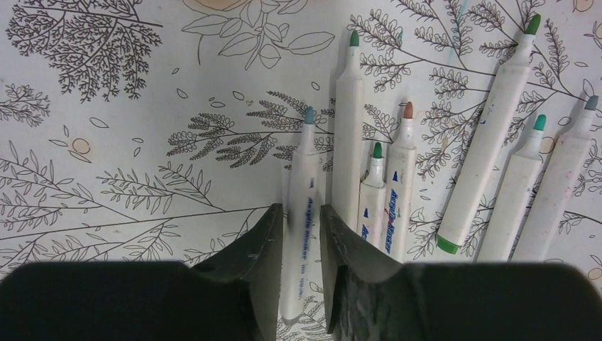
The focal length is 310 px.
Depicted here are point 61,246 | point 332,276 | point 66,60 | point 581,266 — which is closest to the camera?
point 332,276

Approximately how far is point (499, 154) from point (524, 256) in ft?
0.193

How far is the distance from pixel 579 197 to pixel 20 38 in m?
0.275

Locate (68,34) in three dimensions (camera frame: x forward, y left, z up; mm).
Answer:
(126, 97, 58)

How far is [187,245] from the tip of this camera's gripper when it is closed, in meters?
0.062

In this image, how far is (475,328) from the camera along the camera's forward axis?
0.100 feet

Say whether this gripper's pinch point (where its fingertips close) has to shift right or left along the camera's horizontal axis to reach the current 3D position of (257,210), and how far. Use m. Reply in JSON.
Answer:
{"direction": "left", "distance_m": 0.022}

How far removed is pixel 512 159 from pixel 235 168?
13.5 centimetres

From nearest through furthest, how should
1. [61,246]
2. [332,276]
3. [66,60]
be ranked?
[332,276] → [66,60] → [61,246]

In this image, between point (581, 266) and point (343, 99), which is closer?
point (343, 99)

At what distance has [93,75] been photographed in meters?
0.131

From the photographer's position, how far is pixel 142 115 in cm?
13.6

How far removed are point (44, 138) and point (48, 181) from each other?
21 mm

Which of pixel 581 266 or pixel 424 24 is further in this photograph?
pixel 581 266

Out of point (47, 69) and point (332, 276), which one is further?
point (47, 69)

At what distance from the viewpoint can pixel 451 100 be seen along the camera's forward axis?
0.470ft

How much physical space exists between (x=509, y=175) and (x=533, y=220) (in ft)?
0.101

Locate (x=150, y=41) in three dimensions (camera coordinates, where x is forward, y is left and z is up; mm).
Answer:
(128, 65, 56)

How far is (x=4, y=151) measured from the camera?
0.137 meters

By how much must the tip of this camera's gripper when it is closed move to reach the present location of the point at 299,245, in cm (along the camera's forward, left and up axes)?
(0.6, 0.1, -1.8)

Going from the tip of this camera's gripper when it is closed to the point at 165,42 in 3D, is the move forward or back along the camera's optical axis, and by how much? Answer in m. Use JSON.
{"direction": "back", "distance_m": 0.020}

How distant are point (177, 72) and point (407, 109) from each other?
0.339 feet

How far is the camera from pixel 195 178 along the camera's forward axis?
0.146m

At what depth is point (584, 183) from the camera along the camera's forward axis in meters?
0.160

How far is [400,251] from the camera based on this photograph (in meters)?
0.156

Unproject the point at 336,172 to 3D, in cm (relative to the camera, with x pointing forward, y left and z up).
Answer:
(14.7, -1.5, 0.1)

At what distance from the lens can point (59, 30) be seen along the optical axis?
0.410 ft
